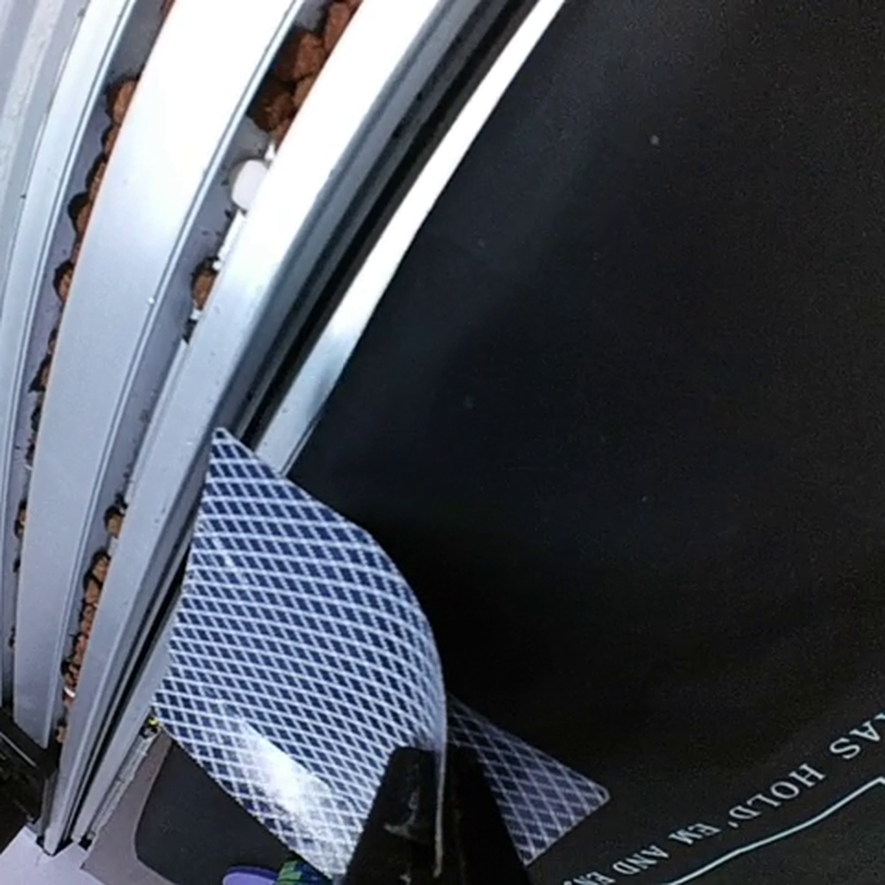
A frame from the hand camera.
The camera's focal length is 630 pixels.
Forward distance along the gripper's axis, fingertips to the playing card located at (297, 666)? 0.6 in
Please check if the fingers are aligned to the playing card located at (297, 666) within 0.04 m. yes
